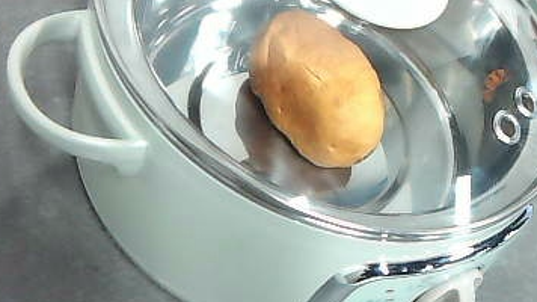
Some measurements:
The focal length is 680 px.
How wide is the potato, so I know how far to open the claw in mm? ~86 millimetres
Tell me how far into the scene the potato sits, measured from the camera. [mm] ~354 millimetres
